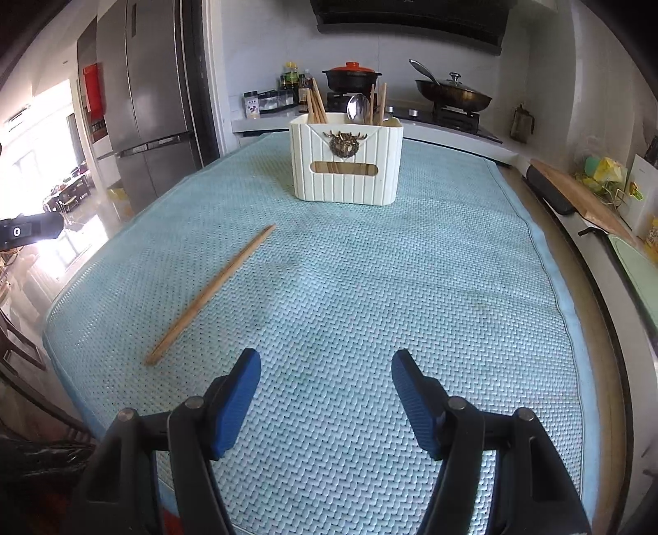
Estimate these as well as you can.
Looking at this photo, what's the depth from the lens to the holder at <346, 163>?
approx. 0.324m
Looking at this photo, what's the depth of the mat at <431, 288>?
approx. 0.246m
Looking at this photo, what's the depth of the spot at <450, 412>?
approx. 0.068m
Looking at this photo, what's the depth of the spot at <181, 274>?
approx. 0.272m
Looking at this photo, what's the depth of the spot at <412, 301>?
approx. 0.237m
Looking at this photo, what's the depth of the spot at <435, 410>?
approx. 0.070m
